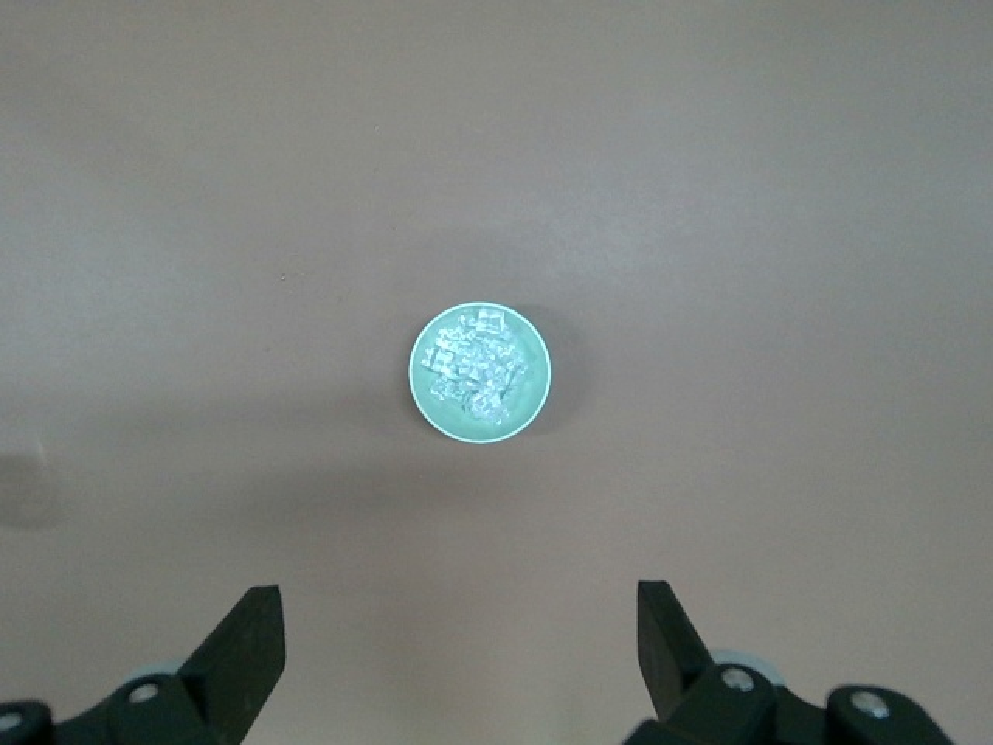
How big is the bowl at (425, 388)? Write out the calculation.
Real size ≈ 13.7 cm
Edges: (408, 372), (551, 372)
Apparent size = 551 - 408 = 143 px
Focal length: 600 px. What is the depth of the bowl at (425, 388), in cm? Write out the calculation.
Distance from the camera = focal length × real size / apparent size = 600 × 13.7 / 143 = 57.5 cm
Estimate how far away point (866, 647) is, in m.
0.65
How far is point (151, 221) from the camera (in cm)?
61.0
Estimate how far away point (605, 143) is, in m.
0.59
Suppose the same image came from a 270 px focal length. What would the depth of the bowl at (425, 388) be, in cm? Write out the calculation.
Distance from the camera = focal length × real size / apparent size = 270 × 13.7 / 143 = 25.9 cm
